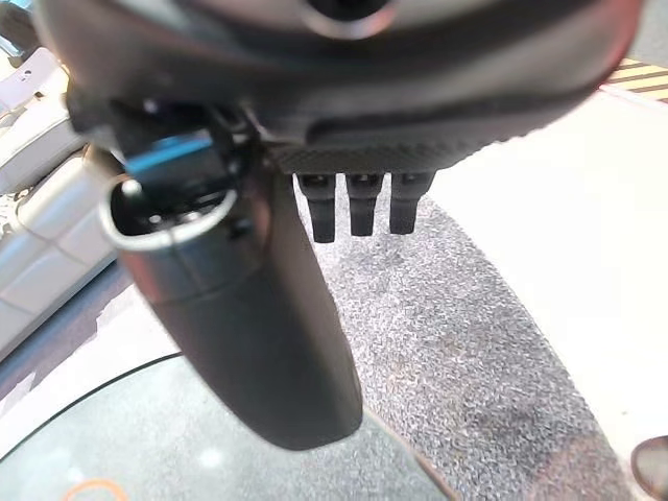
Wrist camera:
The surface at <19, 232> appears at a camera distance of 86.9 cm.
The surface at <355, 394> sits 7.2 cm from the camera.
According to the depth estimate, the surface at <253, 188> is 5.0 cm from the camera.
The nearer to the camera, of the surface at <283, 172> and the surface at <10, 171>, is the surface at <283, 172>.
